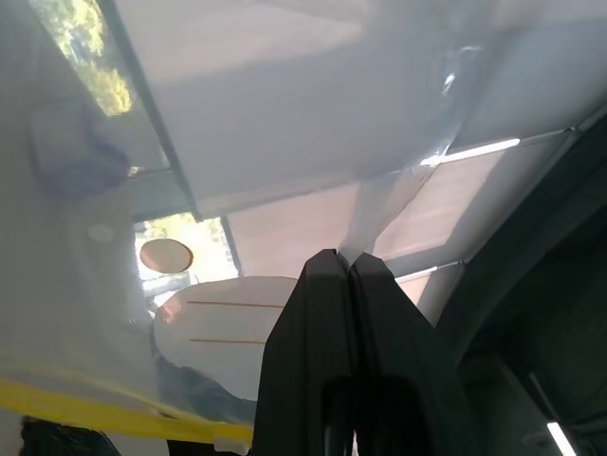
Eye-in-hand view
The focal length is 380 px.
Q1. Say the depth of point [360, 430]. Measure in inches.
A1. 2.7 in

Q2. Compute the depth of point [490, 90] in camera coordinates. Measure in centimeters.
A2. 26.0 cm

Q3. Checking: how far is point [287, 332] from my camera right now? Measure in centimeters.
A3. 6.9 cm

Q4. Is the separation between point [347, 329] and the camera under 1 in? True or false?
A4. False

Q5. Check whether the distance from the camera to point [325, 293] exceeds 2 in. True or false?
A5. True

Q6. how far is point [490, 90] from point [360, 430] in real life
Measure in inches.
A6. 10.5 in

